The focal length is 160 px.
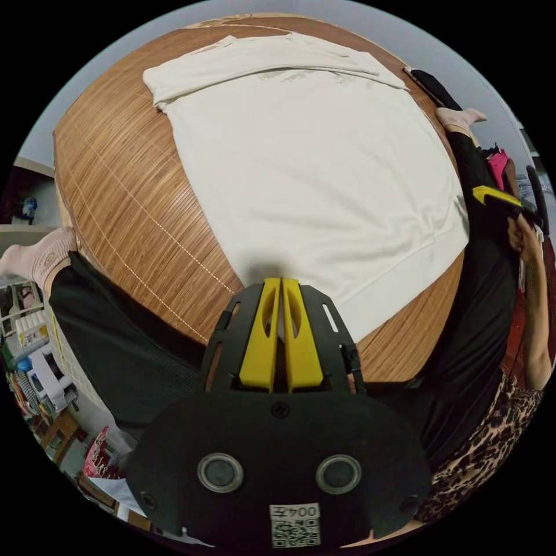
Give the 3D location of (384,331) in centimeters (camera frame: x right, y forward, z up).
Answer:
(16.7, 22.4, -7.8)

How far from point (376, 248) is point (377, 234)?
0.019 m

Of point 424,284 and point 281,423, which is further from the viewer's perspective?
point 424,284

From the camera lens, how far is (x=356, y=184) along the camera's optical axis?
18.4 cm

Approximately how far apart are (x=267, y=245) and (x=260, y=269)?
2.7cm

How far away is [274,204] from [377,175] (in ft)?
0.551

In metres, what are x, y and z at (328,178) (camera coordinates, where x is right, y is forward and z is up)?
(0.062, 0.178, 0.133)

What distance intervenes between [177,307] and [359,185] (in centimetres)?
28.8

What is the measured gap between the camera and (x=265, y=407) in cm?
4.7

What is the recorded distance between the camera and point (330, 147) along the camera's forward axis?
174 millimetres

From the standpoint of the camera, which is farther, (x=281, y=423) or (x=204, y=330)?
(x=204, y=330)

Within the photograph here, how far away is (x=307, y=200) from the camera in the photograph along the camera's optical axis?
0.178m

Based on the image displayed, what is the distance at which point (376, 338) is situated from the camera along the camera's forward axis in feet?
0.730

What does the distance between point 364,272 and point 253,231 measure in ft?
0.474

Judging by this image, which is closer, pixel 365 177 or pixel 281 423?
pixel 281 423

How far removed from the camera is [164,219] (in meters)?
0.164

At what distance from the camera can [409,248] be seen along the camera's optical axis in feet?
0.639

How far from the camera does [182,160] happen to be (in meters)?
0.151

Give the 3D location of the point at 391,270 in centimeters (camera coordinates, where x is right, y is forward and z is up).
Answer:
(15.4, 19.5, 1.8)

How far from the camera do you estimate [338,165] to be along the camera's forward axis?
0.585ft

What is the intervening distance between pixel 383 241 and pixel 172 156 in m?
0.308
